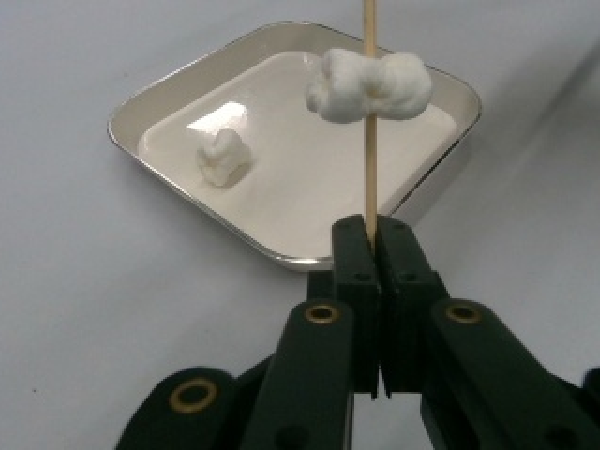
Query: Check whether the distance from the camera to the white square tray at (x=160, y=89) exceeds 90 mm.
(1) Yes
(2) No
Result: 1
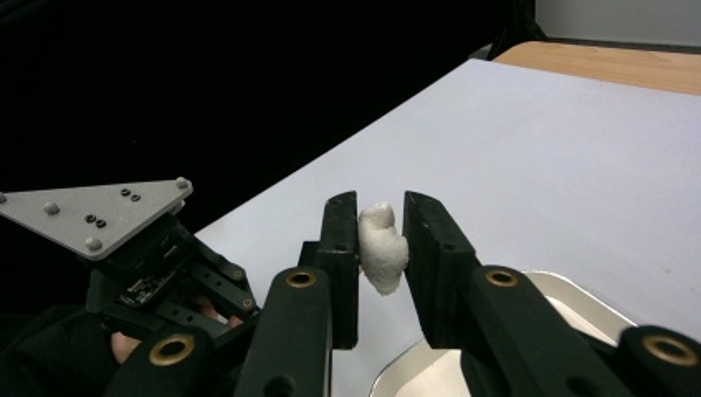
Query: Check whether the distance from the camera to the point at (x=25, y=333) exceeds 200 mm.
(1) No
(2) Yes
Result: 2
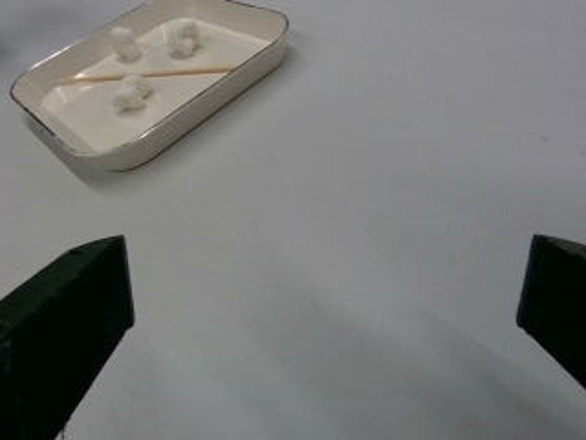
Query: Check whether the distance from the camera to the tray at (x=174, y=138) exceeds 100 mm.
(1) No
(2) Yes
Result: 2
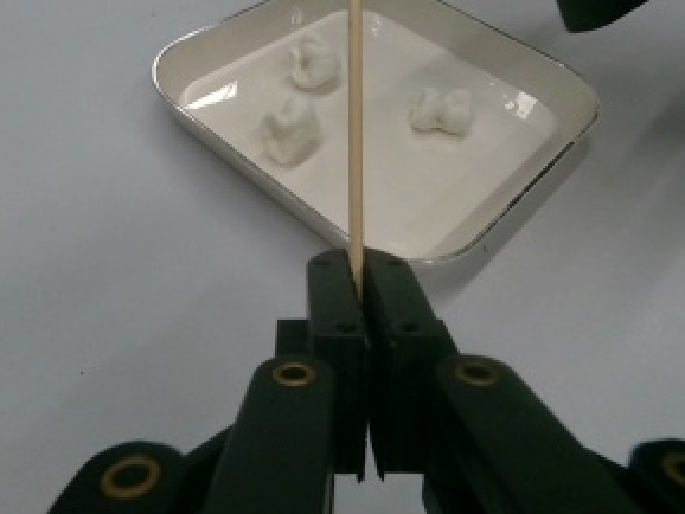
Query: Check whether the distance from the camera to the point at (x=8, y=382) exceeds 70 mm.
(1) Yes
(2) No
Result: 1
